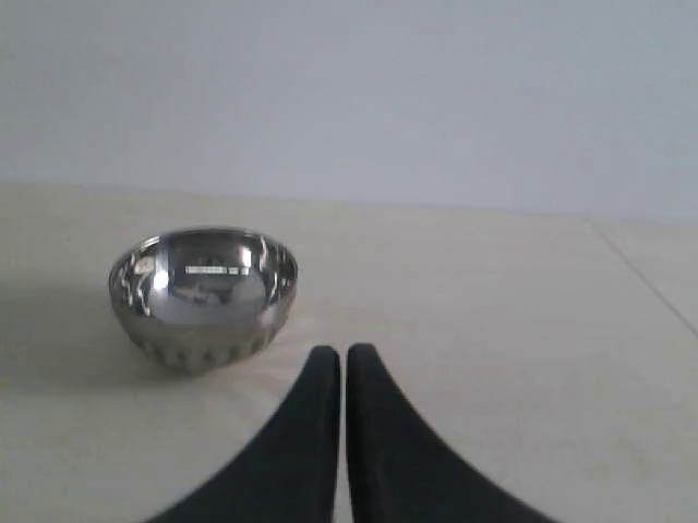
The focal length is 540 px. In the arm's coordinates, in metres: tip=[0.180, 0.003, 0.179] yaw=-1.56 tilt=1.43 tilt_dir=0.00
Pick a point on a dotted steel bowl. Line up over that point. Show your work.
Dotted steel bowl: at (204, 295)
Going straight down, the gripper lands: below the image
Offset right in the image ≈ -0.104 m
Offset up in the image ≈ 0.289 m
Image right, in the arm's axes = (cos(yaw), sin(yaw)) = (cos(-1.56), sin(-1.56)) = (0.011, -1.000)
Image up, in the arm's axes = (-sin(yaw), cos(yaw)) = (1.000, 0.011)
Move = offset right × image right + offset up × image up = -0.104 × (0.011, -1.000) + 0.289 × (1.000, 0.011) = (0.288, 0.107) m
Target = tip + move = (0.180, 0.003) + (0.288, 0.107) = (0.468, 0.110) m
Length of the move = √(0.288² + 0.107²) = 0.307 m
Lined up before moving (within 0.02 m)? 0.307 ≥ 0.02, so no
